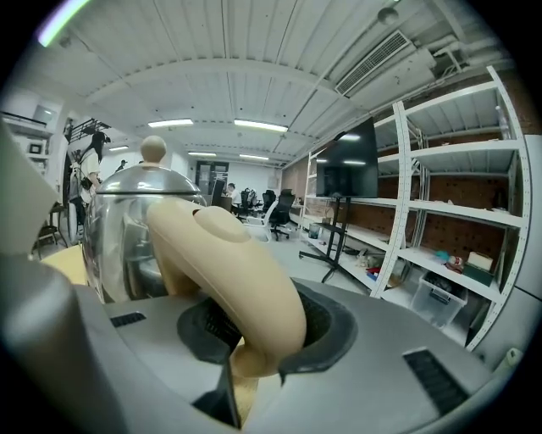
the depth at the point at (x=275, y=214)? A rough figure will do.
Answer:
about 9 ft
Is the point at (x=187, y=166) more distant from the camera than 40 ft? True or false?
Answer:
false
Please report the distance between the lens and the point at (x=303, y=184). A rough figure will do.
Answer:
about 14 ft
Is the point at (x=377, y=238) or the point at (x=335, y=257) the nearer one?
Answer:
the point at (x=377, y=238)
